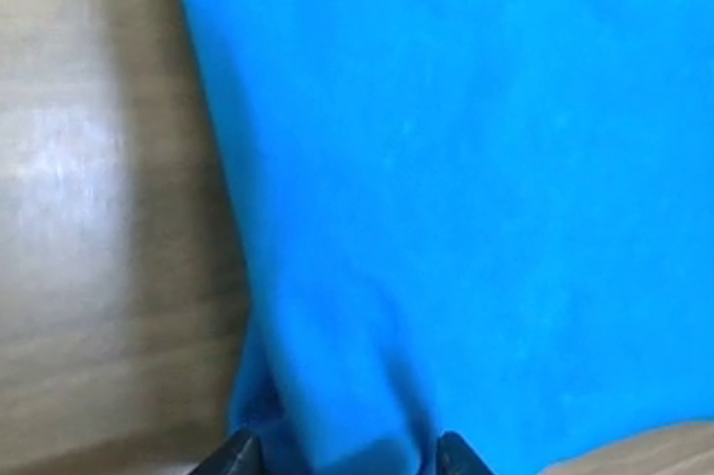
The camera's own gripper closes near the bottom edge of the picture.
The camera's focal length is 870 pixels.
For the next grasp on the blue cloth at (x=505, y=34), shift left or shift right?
right

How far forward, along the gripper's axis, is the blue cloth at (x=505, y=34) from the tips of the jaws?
9.2cm

